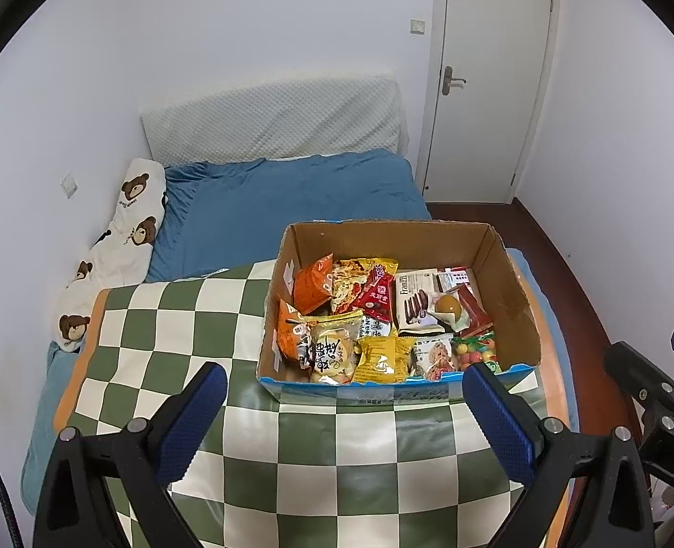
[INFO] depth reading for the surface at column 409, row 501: 28 cm
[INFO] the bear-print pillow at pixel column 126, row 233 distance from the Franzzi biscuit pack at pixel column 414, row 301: 125 cm
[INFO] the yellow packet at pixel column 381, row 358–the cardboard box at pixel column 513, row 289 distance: 22 cm
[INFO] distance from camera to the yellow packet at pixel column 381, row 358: 35 cm
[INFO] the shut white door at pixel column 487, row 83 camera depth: 133 cm
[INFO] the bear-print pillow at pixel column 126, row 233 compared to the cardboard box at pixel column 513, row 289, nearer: the cardboard box
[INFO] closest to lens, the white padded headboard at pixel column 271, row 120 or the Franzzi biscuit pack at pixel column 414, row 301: the Franzzi biscuit pack
